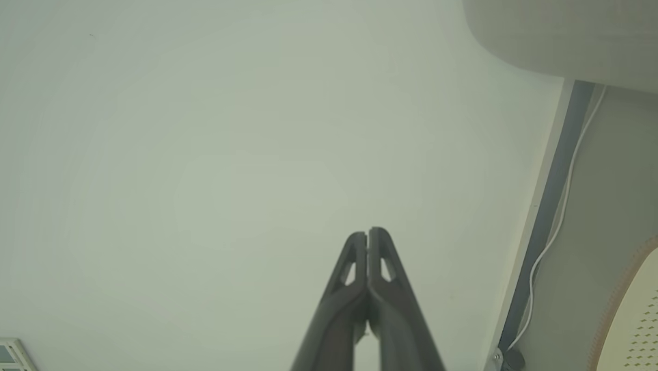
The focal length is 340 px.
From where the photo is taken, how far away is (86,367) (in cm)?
89.6

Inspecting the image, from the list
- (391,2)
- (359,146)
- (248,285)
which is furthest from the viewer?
(248,285)

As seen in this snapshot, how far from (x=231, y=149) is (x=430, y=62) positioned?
412 mm

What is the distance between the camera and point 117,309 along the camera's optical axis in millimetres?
822

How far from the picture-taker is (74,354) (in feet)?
2.872

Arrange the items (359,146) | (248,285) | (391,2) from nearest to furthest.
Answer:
1. (391,2)
2. (359,146)
3. (248,285)

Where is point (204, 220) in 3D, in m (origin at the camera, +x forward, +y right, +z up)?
(0.735, -0.262, -0.074)

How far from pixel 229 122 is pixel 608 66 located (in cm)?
58.3

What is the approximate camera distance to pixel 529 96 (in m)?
0.649

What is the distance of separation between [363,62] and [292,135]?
192mm

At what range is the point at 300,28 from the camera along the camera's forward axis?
1.960ft

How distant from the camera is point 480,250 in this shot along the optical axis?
0.793 metres

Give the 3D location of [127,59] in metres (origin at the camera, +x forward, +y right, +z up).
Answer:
(0.610, -0.339, 0.212)

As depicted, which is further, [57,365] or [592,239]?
[57,365]

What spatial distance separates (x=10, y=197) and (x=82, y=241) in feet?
0.488

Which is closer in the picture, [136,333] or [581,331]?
[581,331]

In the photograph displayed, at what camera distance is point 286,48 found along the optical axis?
609 millimetres

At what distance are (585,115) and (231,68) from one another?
2.326 ft

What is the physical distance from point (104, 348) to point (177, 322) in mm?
213

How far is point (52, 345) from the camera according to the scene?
0.863 meters

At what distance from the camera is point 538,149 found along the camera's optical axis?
692mm

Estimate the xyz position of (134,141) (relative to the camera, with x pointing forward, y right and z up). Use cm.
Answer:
(66.5, -36.1, 8.1)

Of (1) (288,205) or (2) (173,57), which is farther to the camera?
(1) (288,205)
